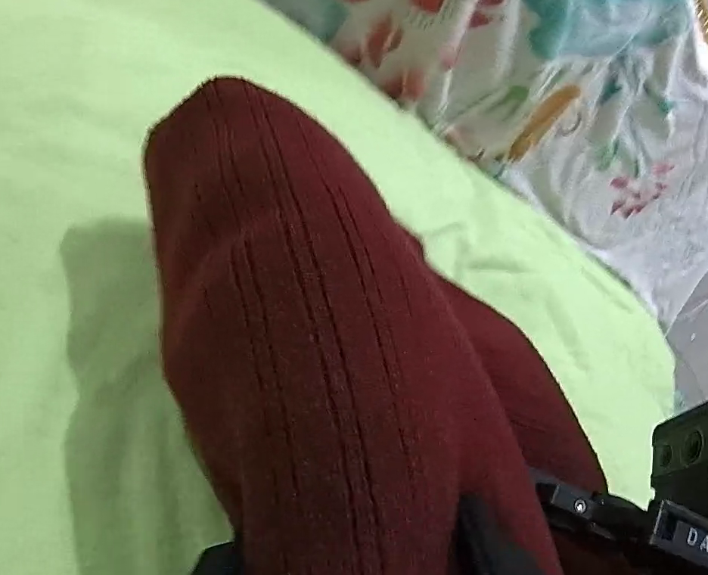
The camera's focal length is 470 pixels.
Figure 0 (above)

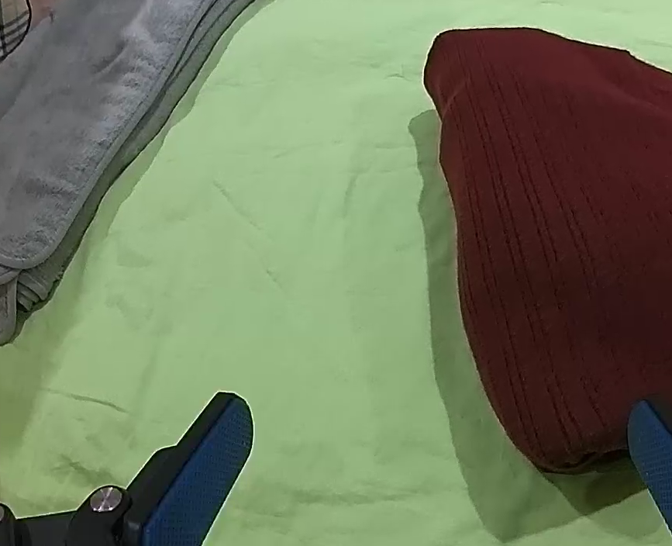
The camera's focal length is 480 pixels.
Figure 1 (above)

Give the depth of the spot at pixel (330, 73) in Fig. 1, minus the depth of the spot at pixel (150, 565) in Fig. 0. 27 cm
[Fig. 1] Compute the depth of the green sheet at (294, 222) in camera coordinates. 30 cm
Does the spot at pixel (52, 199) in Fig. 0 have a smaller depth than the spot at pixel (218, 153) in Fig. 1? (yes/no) Yes
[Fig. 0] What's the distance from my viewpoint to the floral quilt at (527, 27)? 39 cm
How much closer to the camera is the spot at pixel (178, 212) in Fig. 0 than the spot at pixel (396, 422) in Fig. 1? 8 cm
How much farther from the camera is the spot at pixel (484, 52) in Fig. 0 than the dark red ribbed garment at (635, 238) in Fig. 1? 25 cm
